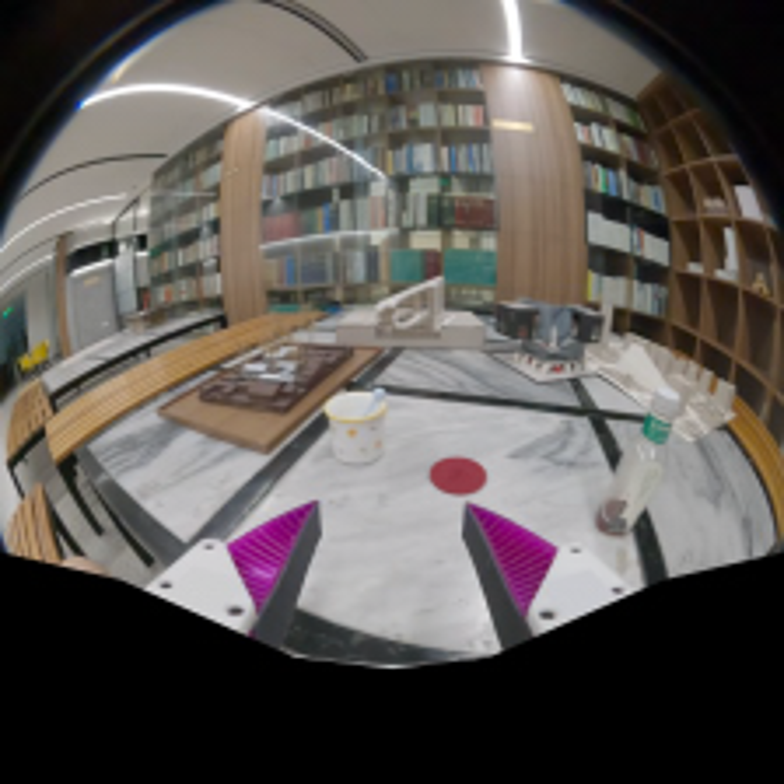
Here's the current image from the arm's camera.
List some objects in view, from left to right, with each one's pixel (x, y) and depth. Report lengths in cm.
1. bookshelf: [183, 257], 310.8 cm
2. brown wooden board: [246, 428], 57.4 cm
3. white paper cup: [358, 439], 46.5 cm
4. bookshelf: [379, 180], 217.6 cm
5. white architectural model: [414, 316], 111.1 cm
6. red round coaster: [456, 477], 45.2 cm

